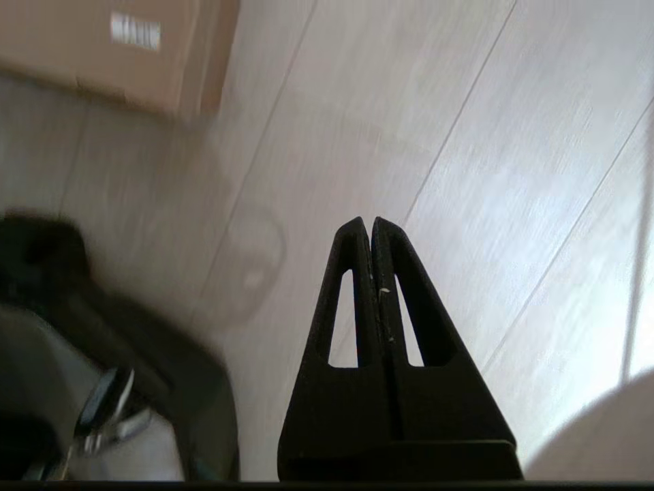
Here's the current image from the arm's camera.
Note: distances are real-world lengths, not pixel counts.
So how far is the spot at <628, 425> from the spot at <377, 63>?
59.9 cm

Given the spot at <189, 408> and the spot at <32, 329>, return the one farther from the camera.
the spot at <189, 408>

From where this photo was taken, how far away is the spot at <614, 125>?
50.0 cm

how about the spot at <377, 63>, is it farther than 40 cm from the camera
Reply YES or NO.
YES

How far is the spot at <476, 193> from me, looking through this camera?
53.0 cm

